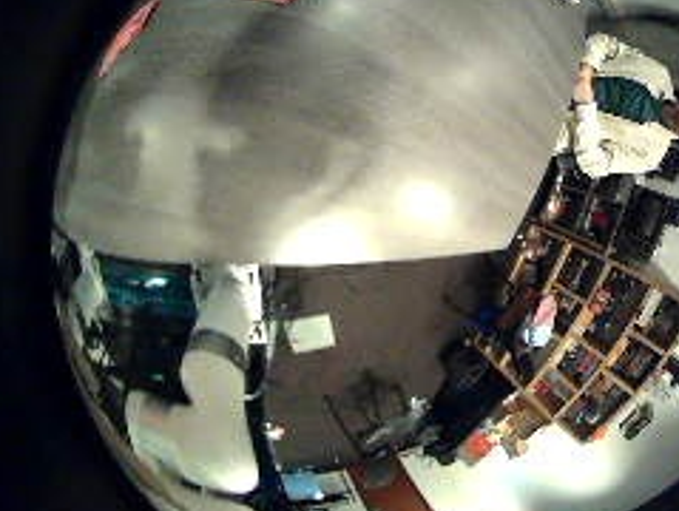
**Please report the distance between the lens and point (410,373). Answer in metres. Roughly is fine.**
Point (410,373) sits about 1.90 metres away.

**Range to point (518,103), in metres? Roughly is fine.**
Roughly 0.23 metres from the viewpoint.

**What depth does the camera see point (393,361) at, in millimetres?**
Point (393,361) sits about 1748 millimetres away.

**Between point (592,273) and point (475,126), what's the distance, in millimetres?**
Looks like 2016 millimetres.

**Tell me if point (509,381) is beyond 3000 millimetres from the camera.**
no

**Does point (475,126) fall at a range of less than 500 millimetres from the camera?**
yes

